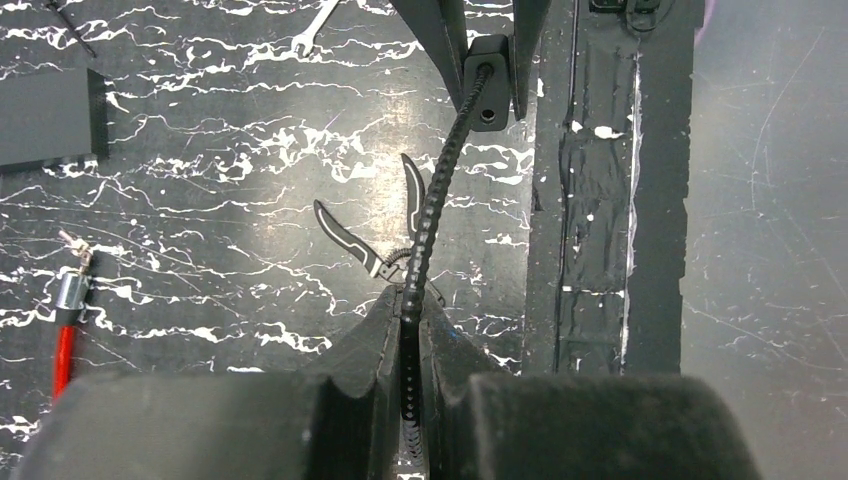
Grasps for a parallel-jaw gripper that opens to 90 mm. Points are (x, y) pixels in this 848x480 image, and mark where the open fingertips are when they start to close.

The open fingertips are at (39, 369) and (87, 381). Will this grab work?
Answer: No

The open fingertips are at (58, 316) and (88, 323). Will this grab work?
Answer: Yes

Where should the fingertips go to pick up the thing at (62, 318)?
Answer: [[49, 313], [97, 325]]

